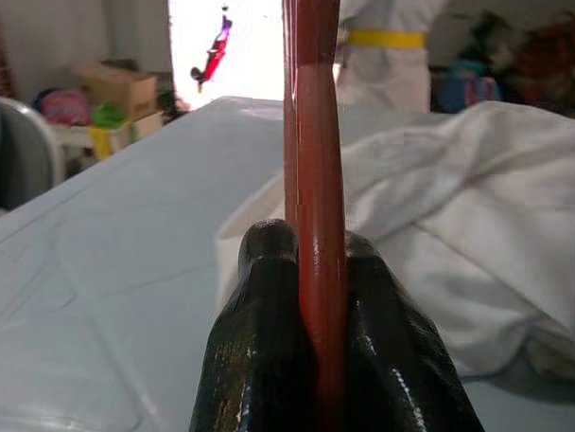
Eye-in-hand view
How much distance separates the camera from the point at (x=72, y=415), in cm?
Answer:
16.2 centimeters
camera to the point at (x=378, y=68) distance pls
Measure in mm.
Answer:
1023 millimeters
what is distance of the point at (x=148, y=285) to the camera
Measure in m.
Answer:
0.236 meters
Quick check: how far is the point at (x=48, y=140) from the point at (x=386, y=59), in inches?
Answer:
31.7 inches
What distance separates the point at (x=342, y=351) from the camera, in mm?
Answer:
61 millimeters
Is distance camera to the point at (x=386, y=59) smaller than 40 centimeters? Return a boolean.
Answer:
false
